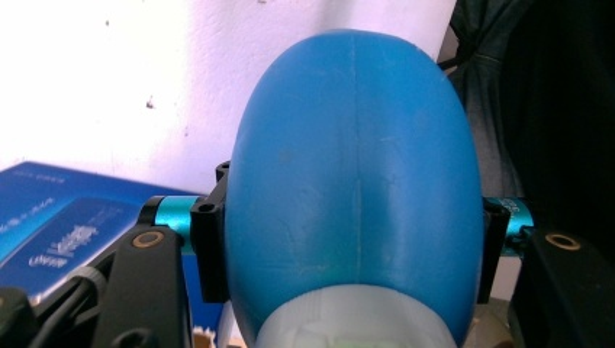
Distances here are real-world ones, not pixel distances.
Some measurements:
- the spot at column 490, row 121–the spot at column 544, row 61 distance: 0.090 metres.
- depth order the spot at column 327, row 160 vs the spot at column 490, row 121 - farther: The spot at column 490, row 121.
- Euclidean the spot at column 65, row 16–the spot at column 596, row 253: 0.374 metres.
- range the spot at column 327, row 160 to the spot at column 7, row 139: 0.398 metres.
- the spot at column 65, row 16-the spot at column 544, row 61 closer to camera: The spot at column 65, row 16.
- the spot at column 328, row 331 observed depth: 0.052 metres.
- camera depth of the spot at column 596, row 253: 0.068 metres.
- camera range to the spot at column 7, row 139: 0.317 metres.
